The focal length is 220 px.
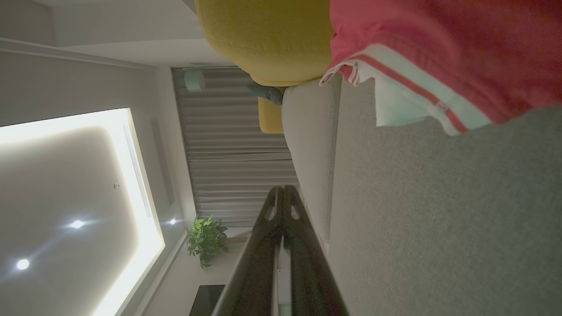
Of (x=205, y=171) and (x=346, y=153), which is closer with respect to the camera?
(x=346, y=153)

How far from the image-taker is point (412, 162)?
182 millimetres

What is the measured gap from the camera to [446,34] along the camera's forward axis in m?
0.09

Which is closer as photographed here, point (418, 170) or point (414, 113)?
point (414, 113)

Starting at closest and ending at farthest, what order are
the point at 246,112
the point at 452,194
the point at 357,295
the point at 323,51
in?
the point at 452,194 → the point at 357,295 → the point at 323,51 → the point at 246,112

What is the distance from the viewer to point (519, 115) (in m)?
0.08

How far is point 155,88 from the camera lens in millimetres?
3145

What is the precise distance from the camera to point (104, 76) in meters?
2.27

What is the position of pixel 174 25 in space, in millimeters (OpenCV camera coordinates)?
(-782, -1107, 1557)

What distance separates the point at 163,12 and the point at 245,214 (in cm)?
334.1

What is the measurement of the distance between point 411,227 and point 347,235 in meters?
0.17

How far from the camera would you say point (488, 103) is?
0.285ft

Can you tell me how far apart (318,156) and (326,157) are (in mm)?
37

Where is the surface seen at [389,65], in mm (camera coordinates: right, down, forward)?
(56, -57, 111)

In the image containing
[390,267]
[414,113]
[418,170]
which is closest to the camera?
[414,113]

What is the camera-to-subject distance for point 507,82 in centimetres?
8.2

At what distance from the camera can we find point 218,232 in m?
3.74

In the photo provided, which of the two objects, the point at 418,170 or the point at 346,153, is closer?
the point at 418,170

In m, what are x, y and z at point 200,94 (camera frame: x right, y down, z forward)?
(-1.262, -1.285, 3.381)

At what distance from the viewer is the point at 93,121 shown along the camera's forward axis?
2072 mm

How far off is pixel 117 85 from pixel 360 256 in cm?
317.7

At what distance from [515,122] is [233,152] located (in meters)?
3.82

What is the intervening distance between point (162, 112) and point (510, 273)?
381.6cm
